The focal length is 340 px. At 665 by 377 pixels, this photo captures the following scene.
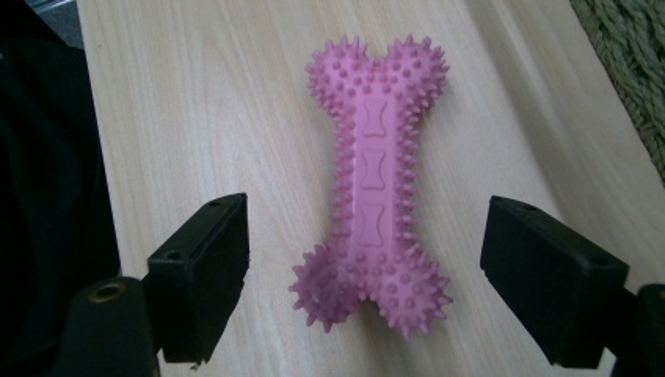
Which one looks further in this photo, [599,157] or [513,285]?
[599,157]

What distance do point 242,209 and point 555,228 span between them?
76 mm

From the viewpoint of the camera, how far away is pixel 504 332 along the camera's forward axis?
0.449 feet

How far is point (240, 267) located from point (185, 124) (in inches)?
4.36

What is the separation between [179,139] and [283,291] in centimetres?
9.2

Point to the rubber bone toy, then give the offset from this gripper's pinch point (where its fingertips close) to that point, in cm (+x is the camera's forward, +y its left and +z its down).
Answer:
(374, 192), offset (1.5, -0.7, -0.5)

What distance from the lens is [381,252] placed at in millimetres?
122

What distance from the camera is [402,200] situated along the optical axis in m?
0.127

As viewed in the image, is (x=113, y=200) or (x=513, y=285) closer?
(x=513, y=285)

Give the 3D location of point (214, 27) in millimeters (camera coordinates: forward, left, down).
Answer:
(182, 63, -86)

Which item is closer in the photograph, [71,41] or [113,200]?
[113,200]

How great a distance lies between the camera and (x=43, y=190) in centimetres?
22.9

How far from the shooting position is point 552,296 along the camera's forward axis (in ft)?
0.236

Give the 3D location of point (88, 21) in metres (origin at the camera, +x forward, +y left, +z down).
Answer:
(0.194, 0.139, -0.096)

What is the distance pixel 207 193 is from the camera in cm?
16.4

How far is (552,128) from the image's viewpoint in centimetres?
14.9

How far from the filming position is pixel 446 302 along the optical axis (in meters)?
0.118
